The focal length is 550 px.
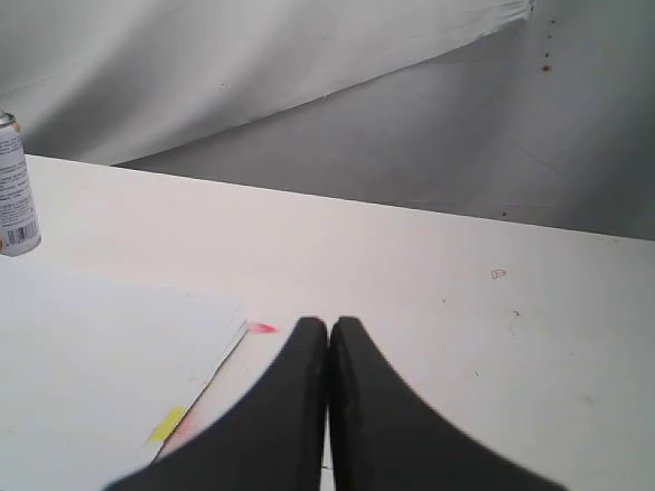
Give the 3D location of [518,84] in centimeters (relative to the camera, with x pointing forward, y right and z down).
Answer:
(85.0, 29.3, -24.8)

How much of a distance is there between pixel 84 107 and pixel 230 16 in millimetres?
327

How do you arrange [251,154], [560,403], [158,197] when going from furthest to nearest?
[251,154]
[158,197]
[560,403]

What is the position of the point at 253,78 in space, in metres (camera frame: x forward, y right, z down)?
(0.914, -0.123, -0.278)

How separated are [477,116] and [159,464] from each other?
0.891 metres

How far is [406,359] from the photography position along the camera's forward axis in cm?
43.4

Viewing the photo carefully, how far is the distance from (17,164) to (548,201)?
2.538 feet

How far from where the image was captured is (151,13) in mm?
893

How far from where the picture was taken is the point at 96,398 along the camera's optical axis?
1.257ft

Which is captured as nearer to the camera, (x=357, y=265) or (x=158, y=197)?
(x=357, y=265)

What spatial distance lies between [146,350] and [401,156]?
623mm

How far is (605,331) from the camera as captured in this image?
480 mm

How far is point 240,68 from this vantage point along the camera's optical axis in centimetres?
90.9

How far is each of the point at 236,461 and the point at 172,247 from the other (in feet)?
1.752

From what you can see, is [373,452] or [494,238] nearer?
[373,452]

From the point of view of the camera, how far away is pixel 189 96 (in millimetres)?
952

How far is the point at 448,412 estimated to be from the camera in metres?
0.389

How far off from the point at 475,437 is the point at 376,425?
32.6cm

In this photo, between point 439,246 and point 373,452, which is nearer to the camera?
point 373,452

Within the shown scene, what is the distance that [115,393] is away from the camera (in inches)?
15.28

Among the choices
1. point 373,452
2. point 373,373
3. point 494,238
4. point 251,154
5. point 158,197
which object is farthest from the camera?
point 251,154

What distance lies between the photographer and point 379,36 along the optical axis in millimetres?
846

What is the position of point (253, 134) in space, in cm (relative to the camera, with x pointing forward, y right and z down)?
(97.1, -13.1, -19.6)
